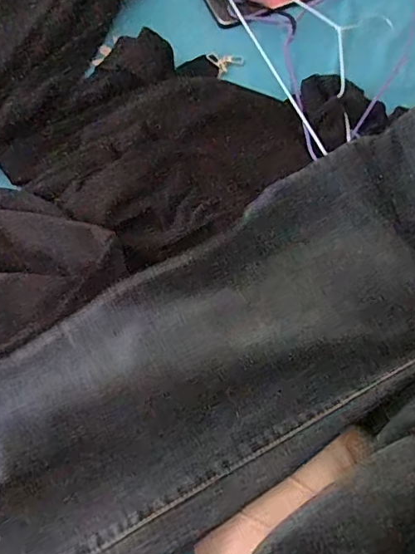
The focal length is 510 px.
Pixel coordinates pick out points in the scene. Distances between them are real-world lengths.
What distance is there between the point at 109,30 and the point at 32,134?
199mm

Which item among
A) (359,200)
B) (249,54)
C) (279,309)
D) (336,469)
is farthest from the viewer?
(249,54)

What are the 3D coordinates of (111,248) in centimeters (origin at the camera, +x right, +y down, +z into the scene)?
(-9.9, -2.9, 53.2)

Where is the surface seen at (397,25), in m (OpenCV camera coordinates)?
(0.263, -0.347, 0.703)

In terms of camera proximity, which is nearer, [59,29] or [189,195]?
[189,195]

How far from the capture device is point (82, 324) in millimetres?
454

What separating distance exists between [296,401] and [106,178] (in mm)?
313

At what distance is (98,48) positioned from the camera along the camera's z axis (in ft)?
2.252

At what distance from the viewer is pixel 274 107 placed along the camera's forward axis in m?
0.615

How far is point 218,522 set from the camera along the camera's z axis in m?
0.427

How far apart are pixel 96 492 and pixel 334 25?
2.063ft

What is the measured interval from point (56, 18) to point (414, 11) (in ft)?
1.595

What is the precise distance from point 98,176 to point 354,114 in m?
0.318

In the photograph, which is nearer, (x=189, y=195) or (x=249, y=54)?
(x=189, y=195)

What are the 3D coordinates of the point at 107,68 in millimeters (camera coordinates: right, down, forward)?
(-125, -262, 647)

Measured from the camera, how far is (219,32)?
2.281 ft

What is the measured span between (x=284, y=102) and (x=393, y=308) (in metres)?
0.295

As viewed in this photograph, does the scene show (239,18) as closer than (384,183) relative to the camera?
No

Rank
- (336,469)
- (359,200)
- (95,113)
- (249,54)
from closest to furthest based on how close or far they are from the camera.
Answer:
(336,469) < (359,200) < (95,113) < (249,54)

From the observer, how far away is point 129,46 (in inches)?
25.68

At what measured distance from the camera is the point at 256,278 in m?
0.473

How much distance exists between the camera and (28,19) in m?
0.660

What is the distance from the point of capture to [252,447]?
0.428 meters
